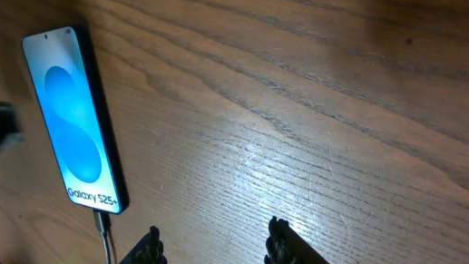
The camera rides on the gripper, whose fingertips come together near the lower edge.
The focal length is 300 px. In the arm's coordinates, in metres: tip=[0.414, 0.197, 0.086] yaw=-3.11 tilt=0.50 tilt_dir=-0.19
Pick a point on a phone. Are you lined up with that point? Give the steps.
Phone: pixel (58, 51)
Spot straight below the gripper: (282, 159)
Error right in the image: about -0.170 m
Error up in the image: about 0.059 m
Image right, in the arm's axes = (cos(yaw), sin(yaw)) = (cos(-3.11), sin(-3.11)) = (-1.000, -0.032)
Image up, in the arm's axes = (-sin(yaw), cos(yaw)) = (0.032, -1.000)
Move = error right * image right + error up * image up = -0.170 * (-1.000, -0.032) + 0.059 * (0.032, -1.000) = (0.172, -0.054) m
Goal = tip + move = (0.414, 0.197) + (0.172, -0.054) = (0.586, 0.143) m
Length of the move = sqrt(0.172^2 + (-0.054)^2) = 0.180 m
Lined up (within 0.02 m)? 0.180 >= 0.02, so no
